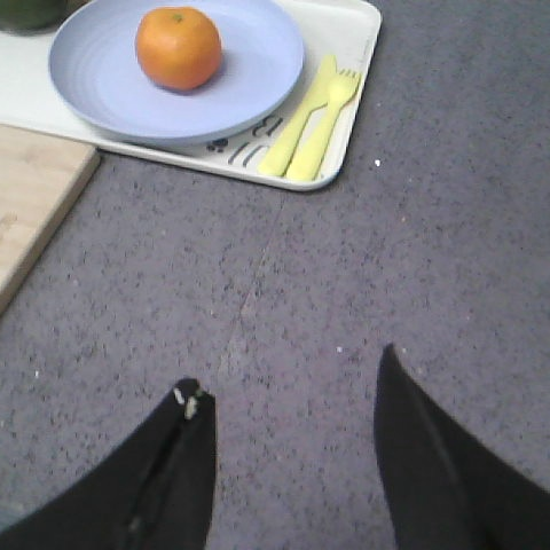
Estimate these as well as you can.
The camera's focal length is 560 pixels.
In the left-right direction, the orange is displaced from the claw by 0.089 m to the left.
The z-distance from the camera to the orange is 0.464 m.
